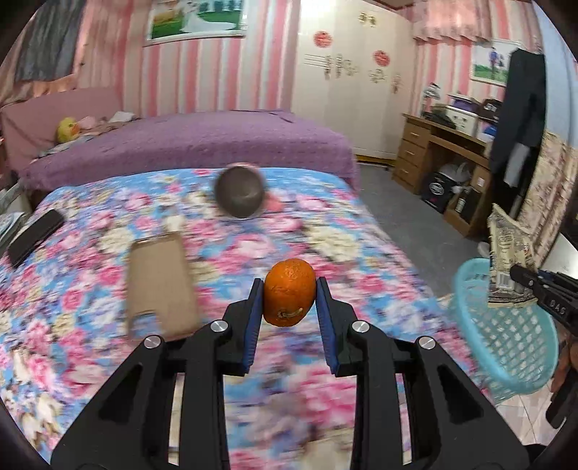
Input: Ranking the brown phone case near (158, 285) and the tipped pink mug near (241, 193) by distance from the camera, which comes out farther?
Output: the tipped pink mug
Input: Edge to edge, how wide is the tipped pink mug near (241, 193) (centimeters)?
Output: roughly 7.4 cm
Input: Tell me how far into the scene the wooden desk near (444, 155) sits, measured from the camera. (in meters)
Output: roughly 1.655 m
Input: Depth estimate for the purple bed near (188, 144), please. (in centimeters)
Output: roughly 86.4 cm
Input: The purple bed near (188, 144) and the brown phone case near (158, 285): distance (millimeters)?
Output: roughly 858 mm
